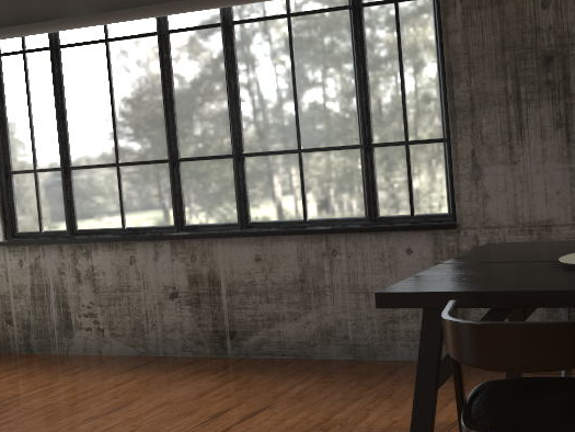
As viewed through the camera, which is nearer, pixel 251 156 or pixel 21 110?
pixel 251 156

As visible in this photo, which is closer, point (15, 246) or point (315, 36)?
point (315, 36)

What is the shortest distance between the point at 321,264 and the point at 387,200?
71 centimetres

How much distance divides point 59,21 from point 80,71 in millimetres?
472

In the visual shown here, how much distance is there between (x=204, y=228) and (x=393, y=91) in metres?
1.97

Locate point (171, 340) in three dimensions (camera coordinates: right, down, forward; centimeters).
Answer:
(-94, 101, 812)

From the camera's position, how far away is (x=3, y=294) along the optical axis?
8.94 m

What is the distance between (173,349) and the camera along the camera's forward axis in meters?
8.12

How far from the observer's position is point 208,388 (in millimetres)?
6910

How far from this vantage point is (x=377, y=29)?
23.2 ft

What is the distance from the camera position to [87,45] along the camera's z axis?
27.4 feet

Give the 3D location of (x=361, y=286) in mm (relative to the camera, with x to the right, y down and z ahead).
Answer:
(556, 526, 7237)

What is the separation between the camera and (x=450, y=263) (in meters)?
4.75

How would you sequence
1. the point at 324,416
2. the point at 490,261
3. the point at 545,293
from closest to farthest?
the point at 545,293 → the point at 490,261 → the point at 324,416

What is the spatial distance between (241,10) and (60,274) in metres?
2.81

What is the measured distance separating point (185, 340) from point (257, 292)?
32.0 inches

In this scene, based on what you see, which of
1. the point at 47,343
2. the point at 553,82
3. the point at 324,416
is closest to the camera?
the point at 324,416

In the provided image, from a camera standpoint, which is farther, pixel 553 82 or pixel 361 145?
pixel 361 145

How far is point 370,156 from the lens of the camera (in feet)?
23.6

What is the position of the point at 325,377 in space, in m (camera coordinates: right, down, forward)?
(0.27, 1.13, 6.87)

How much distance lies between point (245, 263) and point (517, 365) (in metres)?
4.59

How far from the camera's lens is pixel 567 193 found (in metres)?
6.42

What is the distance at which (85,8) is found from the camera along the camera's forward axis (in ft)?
26.7
